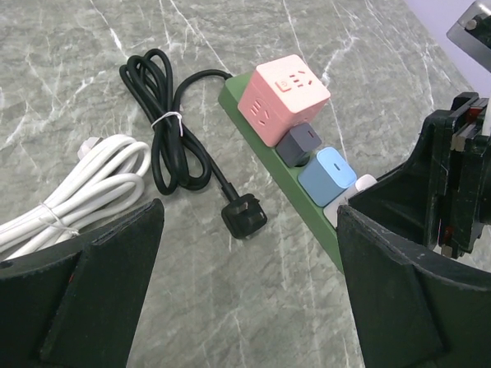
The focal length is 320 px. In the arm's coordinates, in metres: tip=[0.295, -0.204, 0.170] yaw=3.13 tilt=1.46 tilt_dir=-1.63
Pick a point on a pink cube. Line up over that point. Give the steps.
Pink cube: at (284, 95)
Going straight down, the gripper lands at: (186, 284)
Gap right in the image ≈ 0.050 m
Gap up in the image ≈ 0.152 m
Image right, in the arm's axes = (cos(yaw), sin(yaw)) = (cos(3.13), sin(3.13)) = (-1.000, 0.012)
Image up, in the arm's axes = (-sin(yaw), cos(yaw)) = (-0.012, -1.000)
Move = gap right × image right + gap up × image up = 0.050 × (-1.000, 0.012) + 0.152 × (-0.012, -1.000) = (-0.052, -0.151) m
New position = tip + move = (0.295, -0.204) + (-0.052, -0.151) = (0.243, -0.355) m
Length of the move = √((-0.052)² + (-0.151)²) = 0.160 m
Lined up before the move (within 0.02 m)? 0.160 ≥ 0.02, so no
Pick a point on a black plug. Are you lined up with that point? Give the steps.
Black plug: at (243, 216)
Going straight down, the gripper lands at: (186, 284)
Gap right in the image ≈ 0.040 m
Gap up in the image ≈ 0.060 m
Image right, in the arm's axes = (cos(yaw), sin(yaw)) = (cos(3.13), sin(3.13)) = (-1.000, 0.012)
Image up, in the arm's axes = (-sin(yaw), cos(yaw)) = (-0.012, -1.000)
Move = gap right × image right + gap up × image up = 0.040 × (-1.000, 0.012) + 0.060 × (-0.012, -1.000) = (-0.041, -0.060) m
New position = tip + move = (0.295, -0.204) + (-0.041, -0.060) = (0.254, -0.264) m
Length of the move = √((-0.041)² + (-0.060)²) = 0.073 m
Lined up (within 0.02 m)? 0.073 ≥ 0.02, so no
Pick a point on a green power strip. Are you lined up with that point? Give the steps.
Green power strip: at (284, 174)
Going straight down, the gripper lands at: (186, 284)
Gap right in the image ≈ 0.082 m
Gap up in the image ≈ 0.114 m
Image right, in the arm's axes = (cos(yaw), sin(yaw)) = (cos(3.13), sin(3.13)) = (-1.000, 0.012)
Image up, in the arm's axes = (-sin(yaw), cos(yaw)) = (-0.012, -1.000)
Move = gap right × image right + gap up × image up = 0.082 × (-1.000, 0.012) + 0.114 × (-0.012, -1.000) = (-0.083, -0.113) m
New position = tip + move = (0.295, -0.204) + (-0.083, -0.113) = (0.212, -0.317) m
Length of the move = √((-0.083)² + (-0.113)²) = 0.140 m
Lined up (within 0.02 m)? 0.140 ≥ 0.02, so no
